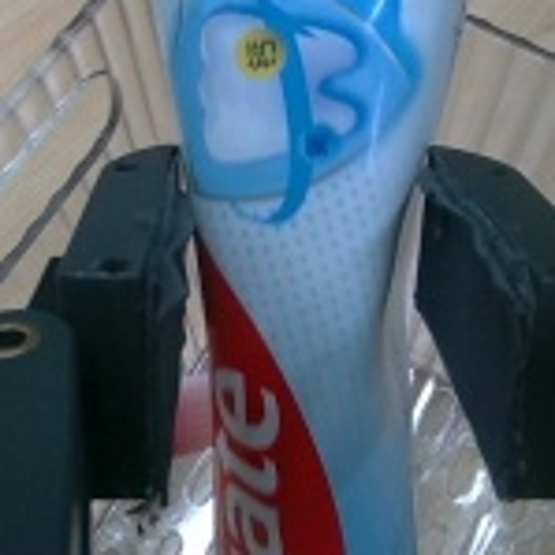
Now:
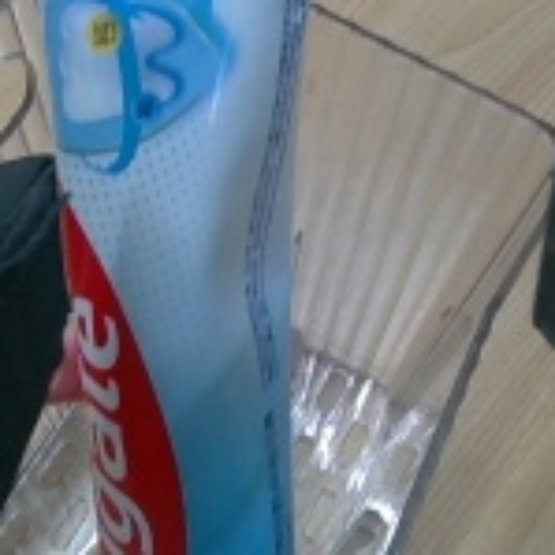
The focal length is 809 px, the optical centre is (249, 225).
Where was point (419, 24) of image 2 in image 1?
[515, 1]
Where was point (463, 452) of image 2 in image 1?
out of view
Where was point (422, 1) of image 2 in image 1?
out of view
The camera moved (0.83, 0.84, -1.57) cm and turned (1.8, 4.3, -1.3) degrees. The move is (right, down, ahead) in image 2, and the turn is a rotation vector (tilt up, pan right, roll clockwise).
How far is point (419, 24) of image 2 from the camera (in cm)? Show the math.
In image 1: (515, 1)
Lens distortion: small
Without the rotation = (515, 1) rotated by (-1.8, -4.3, 1.3) degrees = (452, 38)
Parallax in x = 452 - 419 = 33 px
Pixels from centre = 452 - 249 = 203 px
Depth = (focal length * move right - pixels from centre * move ahead) / parallax = (809 * 0.83 - 203 * (-1.57)) / 33 = (671.47 - (-318.71)) / 33 = 990.18 / 33 = 30.0 cm
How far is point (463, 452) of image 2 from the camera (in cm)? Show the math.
In image 1: out of view, so can't triangulate
Depth by eye ~ 20.6 cm
